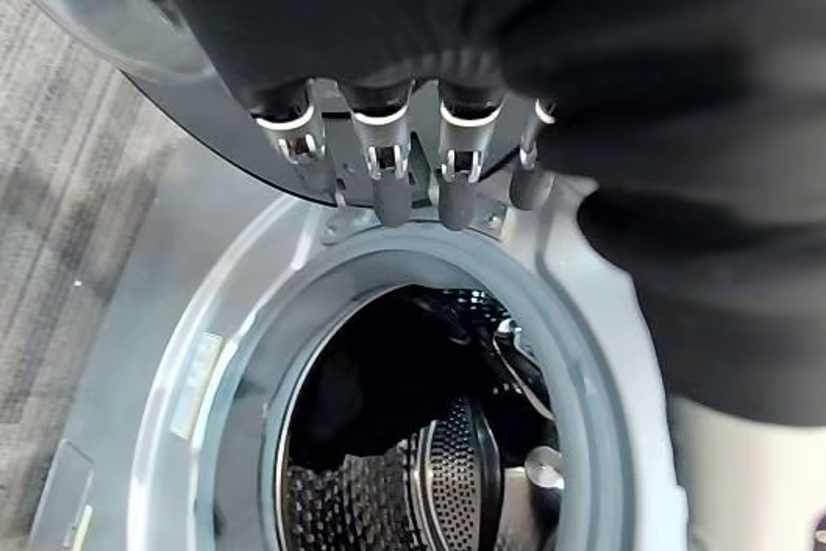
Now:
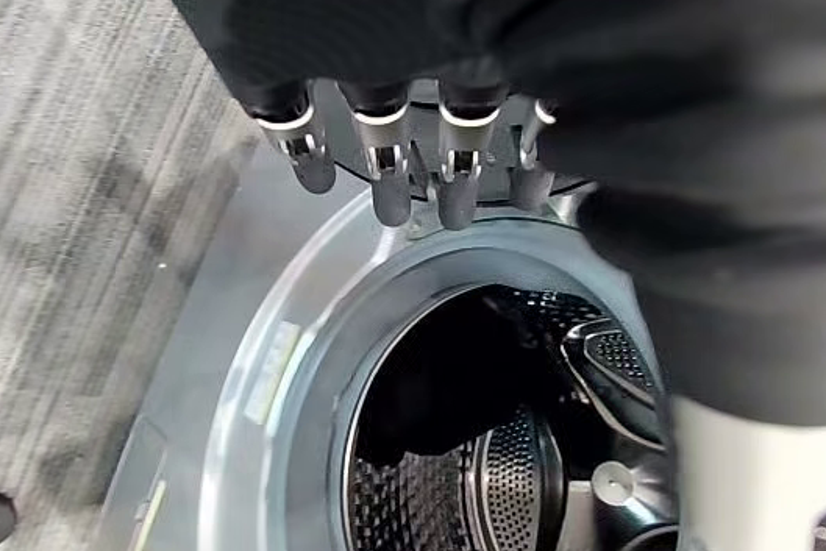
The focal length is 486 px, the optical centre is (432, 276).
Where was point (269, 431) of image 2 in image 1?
[195, 445]
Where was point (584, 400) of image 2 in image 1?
[517, 390]
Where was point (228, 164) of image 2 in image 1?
[144, 175]
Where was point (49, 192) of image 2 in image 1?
out of view
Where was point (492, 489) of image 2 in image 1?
[436, 484]
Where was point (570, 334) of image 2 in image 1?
[500, 329]
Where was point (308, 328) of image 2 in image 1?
[231, 338]
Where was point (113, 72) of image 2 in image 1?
[9, 84]
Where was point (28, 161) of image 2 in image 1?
out of view
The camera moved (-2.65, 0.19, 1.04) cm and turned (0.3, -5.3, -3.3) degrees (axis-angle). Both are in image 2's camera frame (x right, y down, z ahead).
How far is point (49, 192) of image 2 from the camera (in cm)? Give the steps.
Match in image 1: out of view, so can't triangulate
Depth ≈ 44.4 cm
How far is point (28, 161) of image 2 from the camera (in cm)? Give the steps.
Match in image 1: out of view, so can't triangulate
Depth ≈ 43.0 cm
